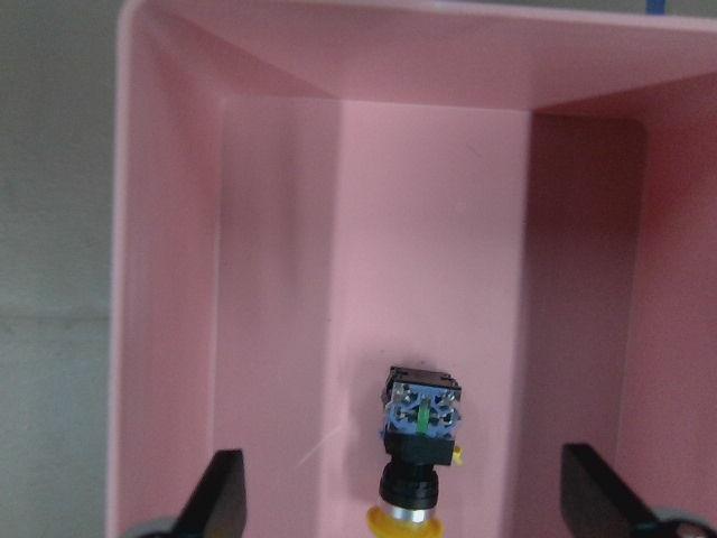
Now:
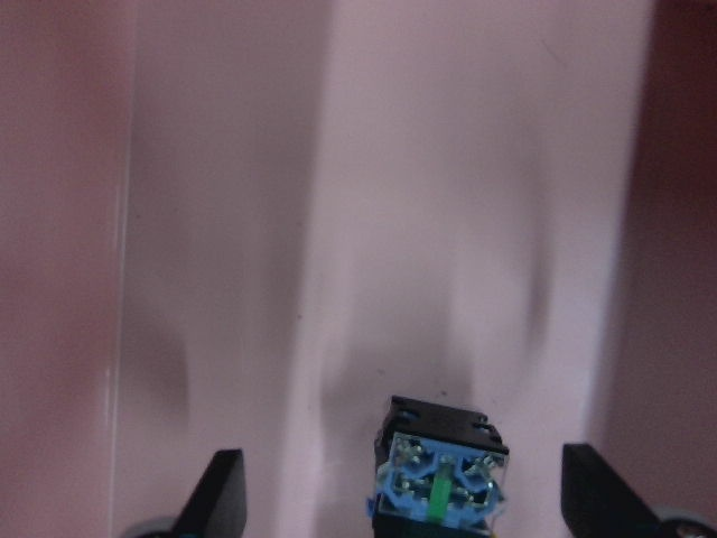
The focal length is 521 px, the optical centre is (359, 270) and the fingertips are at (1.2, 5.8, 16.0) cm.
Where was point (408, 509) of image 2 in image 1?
[404, 428]
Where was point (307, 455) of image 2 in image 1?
[339, 407]
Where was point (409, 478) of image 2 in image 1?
[404, 410]
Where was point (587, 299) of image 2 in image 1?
[505, 298]
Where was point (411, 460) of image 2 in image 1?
[404, 398]
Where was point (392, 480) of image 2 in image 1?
[394, 411]
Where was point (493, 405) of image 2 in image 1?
[453, 368]
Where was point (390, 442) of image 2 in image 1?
[391, 390]
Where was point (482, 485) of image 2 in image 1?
[447, 411]
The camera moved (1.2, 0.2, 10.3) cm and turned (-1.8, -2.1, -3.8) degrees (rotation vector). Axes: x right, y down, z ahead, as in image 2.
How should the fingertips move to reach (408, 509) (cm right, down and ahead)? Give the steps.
Match in image 1: (404, 428)
Lens distortion: small
Corrected for the turn = (404, 428) rotated by (1.8, 2.1, 3.8) degrees = (413, 414)
Parallax in y = 414 - 509 = -95 px
Pixels from centre = 414 - 270 = 144 px
Depth = (focal length * move down - pixels from centre * move ahead) / parallax = (521 * 0.2 - 144 * 10.3) / (-95) = (104.2 - 1483.2) / (-95) = -1379 / (-95) = 14.5 cm
Right of the camera = (x - centre x) * depth / focal length = (408 - 359) * 14.5 / 521 = 1.4 cm
Down from the camera = (y - centre y) * depth / focal length = (509 - 270) * 14.5 / 521 = 6.7 cm
Offset = (right, down, depth) - fingertips = (1.4, 6.7, 14.5) - (1.2, 5.8, 16.0) = (0.2, 0.9, -1.5) cm
If I closed now, would that point be between the fingertips? yes
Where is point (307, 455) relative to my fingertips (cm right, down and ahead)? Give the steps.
Match in image 1: (339, 407)
Lens distortion: small
Corrected for the turn = (339, 407) rotated by (1.8, 2.1, 3.8) degrees = (350, 389)
Parallax in y = 389 - 455 = -66 px
Pixels from centre = 389 - 270 = 119 px
Depth = (focal length * move down - pixels from centre * move ahead) / parallax = (521 * 0.2 - 119 * 10.3) / (-66) = (104.2 - 1225.7) / (-66) = -1121.5 / (-66) = 17.0 cm
Right of the camera = (x - centre x) * depth / focal length = (307 - 359) * 17.0 / 521 = -1.7 cm
Down from the camera = (y - centre y) * depth / focal length = (455 - 270) * 17.0 / 521 = 6.0 cm
Offset = (right, down, depth) - fingertips = (-1.7, 6.0, 17.0) - (1.2, 5.8, 16.0) = (-2.9, 0.2, 1.0) cm
If I closed now, would that point be between the fingertips? maybe
